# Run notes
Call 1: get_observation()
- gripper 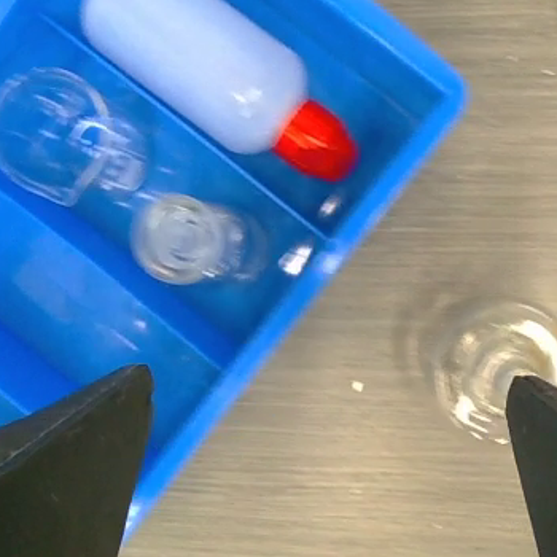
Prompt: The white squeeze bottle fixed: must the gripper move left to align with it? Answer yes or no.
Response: yes

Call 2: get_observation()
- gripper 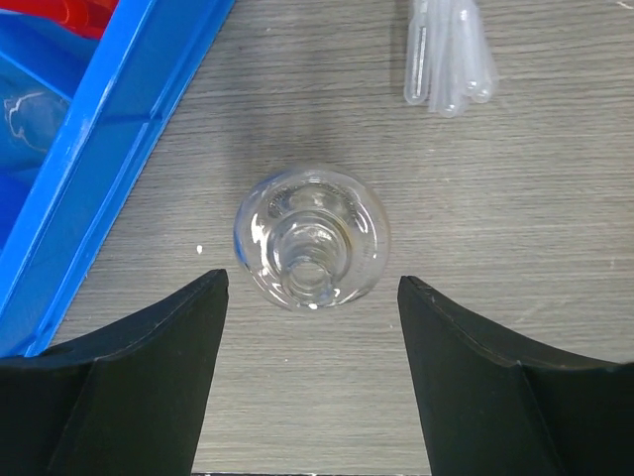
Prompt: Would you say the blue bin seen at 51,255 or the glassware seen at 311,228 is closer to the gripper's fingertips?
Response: the glassware

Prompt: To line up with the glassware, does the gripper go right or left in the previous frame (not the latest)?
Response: left

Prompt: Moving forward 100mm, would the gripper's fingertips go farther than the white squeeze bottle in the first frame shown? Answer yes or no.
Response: no

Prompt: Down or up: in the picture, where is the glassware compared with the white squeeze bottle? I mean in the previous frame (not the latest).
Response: down

